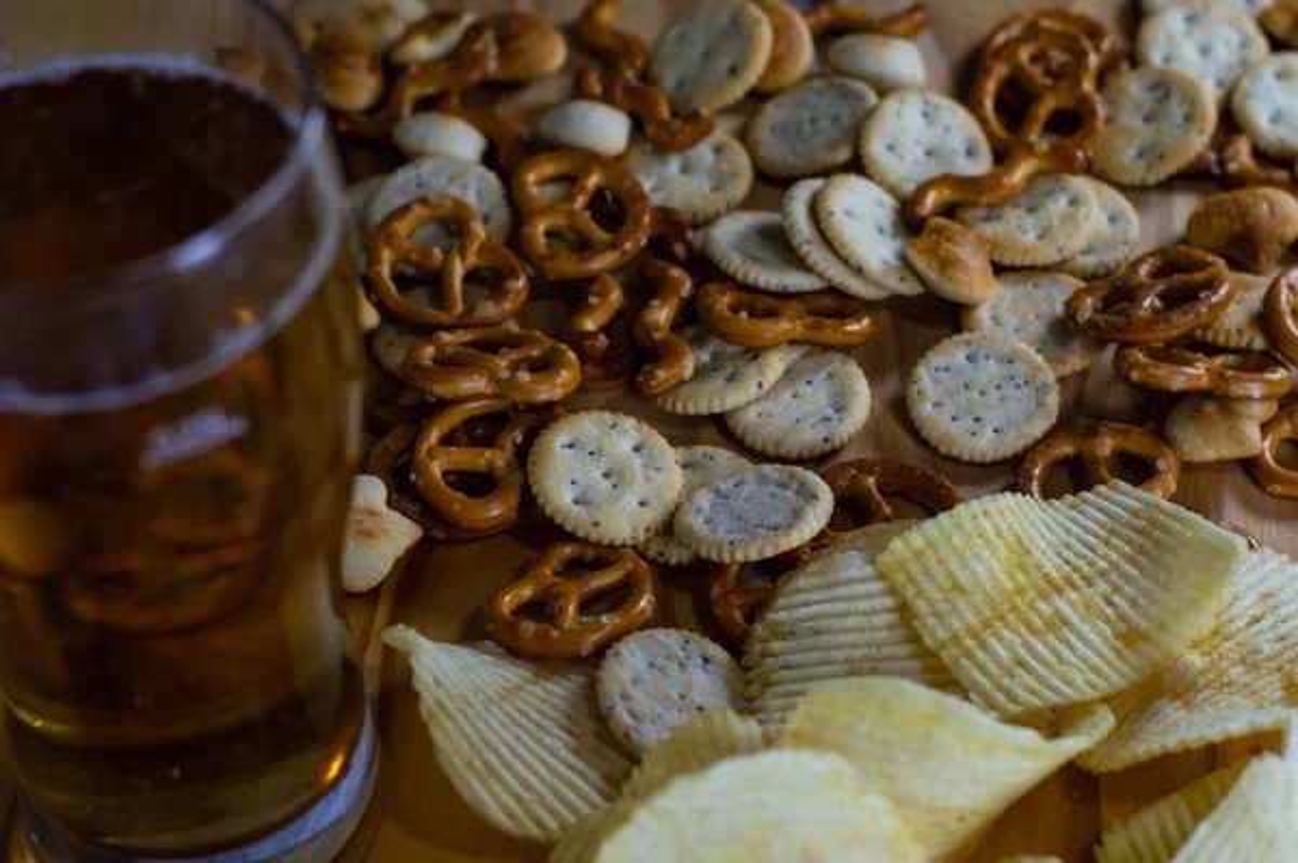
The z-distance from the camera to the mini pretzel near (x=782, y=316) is 43.4 cm.
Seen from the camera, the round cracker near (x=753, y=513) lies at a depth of 40.2 cm.
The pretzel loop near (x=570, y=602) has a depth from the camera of 39.2 cm.
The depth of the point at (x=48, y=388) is 28.6 cm.
